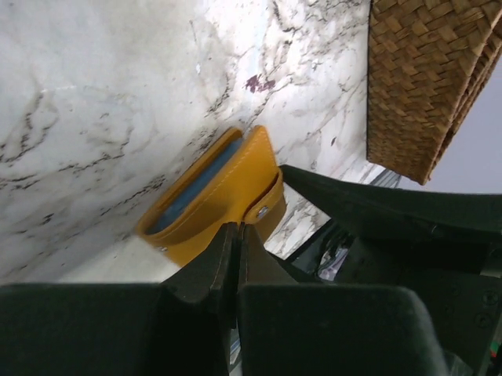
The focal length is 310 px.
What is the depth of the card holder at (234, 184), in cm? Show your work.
True size ≈ 7.9 cm
Edges: (172, 259), (274, 157)
Size in the image = √((274 − 172)² + (259 − 157)²) = 144 px
Distance from the camera = focal length × true size ÷ size in the image = 310 × 7.9 ÷ 144 = 17.0 cm
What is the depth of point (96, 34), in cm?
9.0
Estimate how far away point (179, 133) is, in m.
0.14
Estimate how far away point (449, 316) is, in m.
0.13
